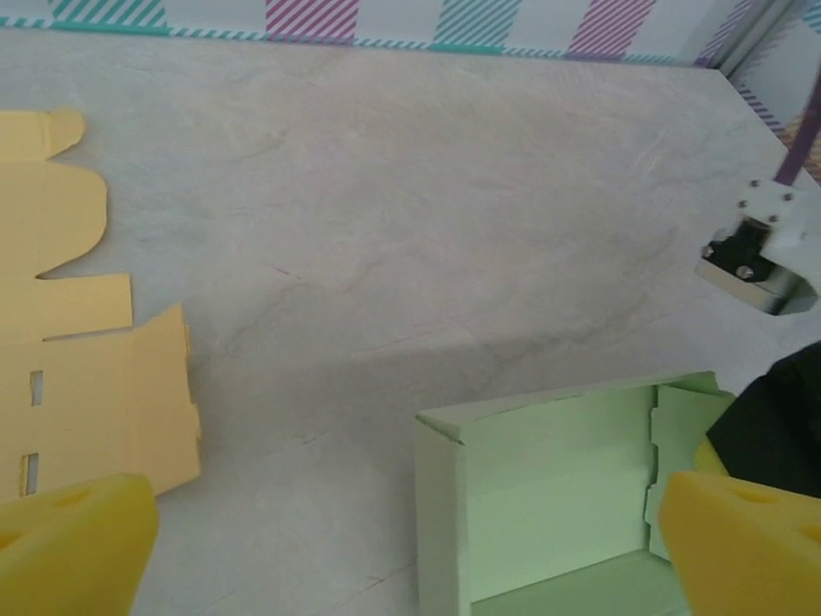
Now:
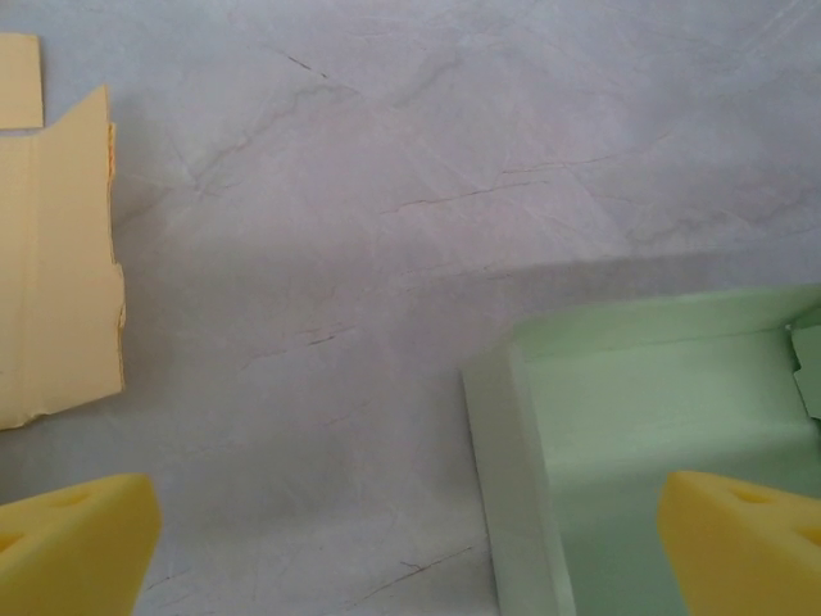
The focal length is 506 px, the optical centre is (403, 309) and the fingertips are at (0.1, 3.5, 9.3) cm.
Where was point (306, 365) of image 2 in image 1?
[300, 457]
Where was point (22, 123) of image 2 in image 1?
[119, 325]
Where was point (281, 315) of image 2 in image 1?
[282, 427]
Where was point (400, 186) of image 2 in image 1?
[350, 341]
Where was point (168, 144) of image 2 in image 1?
[207, 328]
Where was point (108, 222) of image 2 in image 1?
[187, 380]
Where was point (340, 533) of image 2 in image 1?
[328, 560]
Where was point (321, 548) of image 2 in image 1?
[317, 571]
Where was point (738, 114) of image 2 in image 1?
[561, 274]
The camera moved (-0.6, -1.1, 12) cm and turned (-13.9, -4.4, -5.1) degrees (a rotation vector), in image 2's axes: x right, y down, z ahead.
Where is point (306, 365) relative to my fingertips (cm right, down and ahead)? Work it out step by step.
Match in image 1: (300, 457)
Lens distortion: small
With the camera's turn undone = (300, 457) rotated by (13.9, 4.4, 5.1) degrees = (336, 322)
Disparity in y = 322 − 365 = -43 px
Pixels from centre = 322 − 309 = 13 px
Depth = (focal length × move down − pixels from centre × move ahead) / disparity = (506 × (-1.1) − 13 × 12) / (-43) = (-556.6 − 156) / (-43) = -712.6 / (-43) = 16.6 cm
Right of the camera = (x − centre x) × depth / focal length = (306 − 403) × 16.6 / 506 = -3.2 cm
Down from the camera = (y − centre y) × depth / focal length = (365 − 309) × 16.6 / 506 = 1.8 cm
Offset = (right, down, depth) − fingertips = (-3.2, 1.8, 16.6) − (0.1, 3.5, 9.3) = (-3.3, -1.7, 7.3) cm
Between the fingers? no
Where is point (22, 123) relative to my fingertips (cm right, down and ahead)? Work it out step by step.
Match in image 1: (119, 325)
Lens distortion: small
With the camera's turn undone = (119, 325) rotated by (13.9, 4.4, 5.1) degrees = (166, 179)
Disparity in x = 166 − 22 = 144 px
Pixels from centre = 166 − 403 = -237 px
Depth = (focal length × move right − pixels from centre × move ahead) / disparity = (506 × (-0.6) − (-237) × 12) / 144 = (-303.6 − (-2844)) / 144 = 2540.4 / 144 = 17.6 cm
Right of the camera ≈ -13.4 cm
Down from the camera ≈ -6.6 cm
Offset = (right, down, depth) − fingertips = (-13.4, -6.6, 17.6) − (0.1, 3.5, 9.3) = (-13.5, -10.1, 8.3) cm
Between the fingers? no
